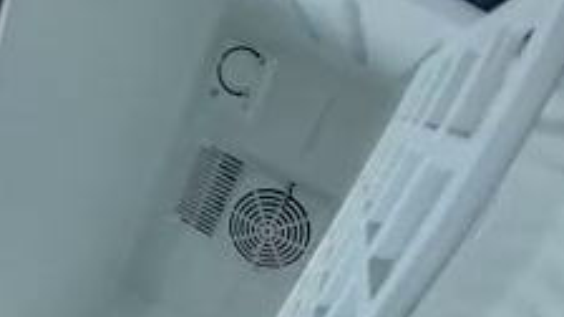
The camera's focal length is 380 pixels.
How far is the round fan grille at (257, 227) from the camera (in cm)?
37.5
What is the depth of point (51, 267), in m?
0.284
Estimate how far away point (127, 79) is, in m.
0.258
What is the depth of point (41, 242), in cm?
25.8
